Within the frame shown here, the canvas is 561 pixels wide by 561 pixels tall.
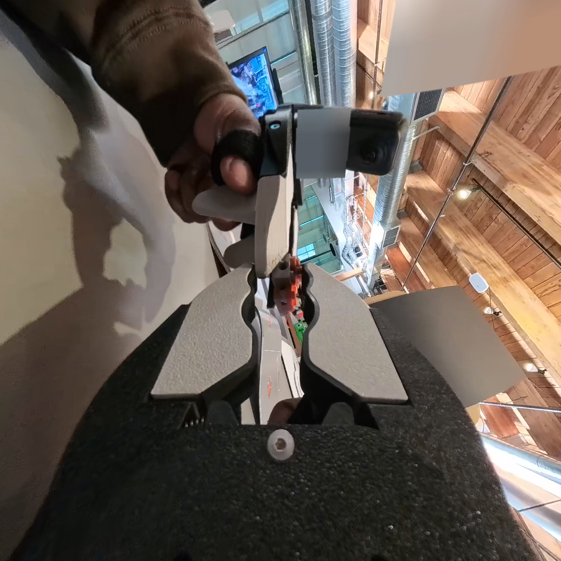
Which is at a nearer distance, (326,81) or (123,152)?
(123,152)

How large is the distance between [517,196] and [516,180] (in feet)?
0.519

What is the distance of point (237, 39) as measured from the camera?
191.14 inches

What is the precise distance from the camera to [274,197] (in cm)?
12.5

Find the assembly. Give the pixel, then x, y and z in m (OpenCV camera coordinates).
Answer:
(291, 285), at (0.006, 0.003, 0.129)

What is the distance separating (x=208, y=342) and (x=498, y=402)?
5225 mm

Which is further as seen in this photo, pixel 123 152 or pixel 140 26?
pixel 123 152

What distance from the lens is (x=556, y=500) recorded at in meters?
2.923

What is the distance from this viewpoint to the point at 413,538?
3.9cm

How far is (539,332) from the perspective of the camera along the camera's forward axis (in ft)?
8.967

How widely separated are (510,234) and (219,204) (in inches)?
159.08

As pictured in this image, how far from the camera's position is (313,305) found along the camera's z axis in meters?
0.097

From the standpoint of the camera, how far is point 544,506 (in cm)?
300.7

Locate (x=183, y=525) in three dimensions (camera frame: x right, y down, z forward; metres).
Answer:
(-0.016, 0.041, 0.040)

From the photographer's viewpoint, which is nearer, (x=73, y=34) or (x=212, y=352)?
(x=212, y=352)

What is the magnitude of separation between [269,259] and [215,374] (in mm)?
67

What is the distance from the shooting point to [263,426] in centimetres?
5.3

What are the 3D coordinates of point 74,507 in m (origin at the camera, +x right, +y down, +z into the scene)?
(-0.038, 0.042, 0.044)
